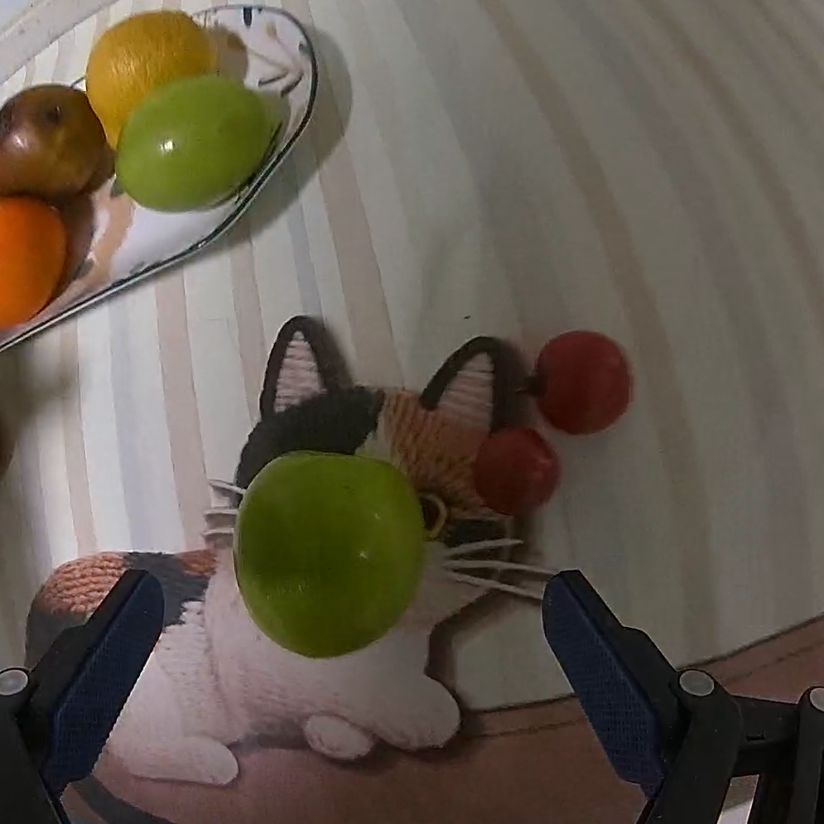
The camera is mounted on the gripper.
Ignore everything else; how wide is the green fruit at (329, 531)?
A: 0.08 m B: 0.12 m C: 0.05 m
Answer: C
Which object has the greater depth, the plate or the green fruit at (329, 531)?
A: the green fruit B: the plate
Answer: B
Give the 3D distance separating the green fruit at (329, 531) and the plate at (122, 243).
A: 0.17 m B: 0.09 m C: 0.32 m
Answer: A
